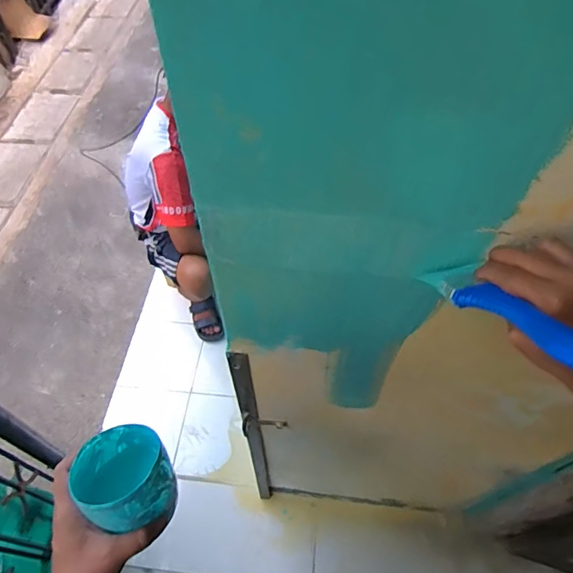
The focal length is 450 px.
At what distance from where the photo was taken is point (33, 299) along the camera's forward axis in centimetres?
209.0

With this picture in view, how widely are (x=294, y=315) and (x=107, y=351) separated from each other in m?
1.651

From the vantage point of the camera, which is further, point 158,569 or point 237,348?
point 158,569

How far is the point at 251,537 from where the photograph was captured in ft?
4.453

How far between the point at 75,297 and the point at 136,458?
182.8 cm

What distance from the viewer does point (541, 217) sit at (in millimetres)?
390

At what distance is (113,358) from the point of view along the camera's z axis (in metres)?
1.964

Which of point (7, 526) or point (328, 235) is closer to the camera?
point (328, 235)

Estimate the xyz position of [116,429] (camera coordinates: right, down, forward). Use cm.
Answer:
(-17.5, 14.7, 46.5)

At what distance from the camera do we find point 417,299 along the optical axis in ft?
1.659

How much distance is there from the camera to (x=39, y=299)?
209.4 centimetres

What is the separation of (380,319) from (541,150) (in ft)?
0.886

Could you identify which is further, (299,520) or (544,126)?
(299,520)

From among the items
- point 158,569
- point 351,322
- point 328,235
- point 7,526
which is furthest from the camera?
point 158,569

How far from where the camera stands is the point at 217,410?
1.636 m

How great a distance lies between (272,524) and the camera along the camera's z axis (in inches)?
54.31

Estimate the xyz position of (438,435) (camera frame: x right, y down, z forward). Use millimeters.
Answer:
(303, 297, 902)

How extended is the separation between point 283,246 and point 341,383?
0.321 meters

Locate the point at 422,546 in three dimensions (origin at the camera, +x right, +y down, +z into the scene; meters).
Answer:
(0.390, 0.749, 1.307)

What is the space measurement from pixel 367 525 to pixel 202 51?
1393mm

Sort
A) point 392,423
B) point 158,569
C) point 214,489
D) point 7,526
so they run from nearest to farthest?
point 392,423 < point 7,526 < point 158,569 < point 214,489

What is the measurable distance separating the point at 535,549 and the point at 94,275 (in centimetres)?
205.0

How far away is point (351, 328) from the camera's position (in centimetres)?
57.7
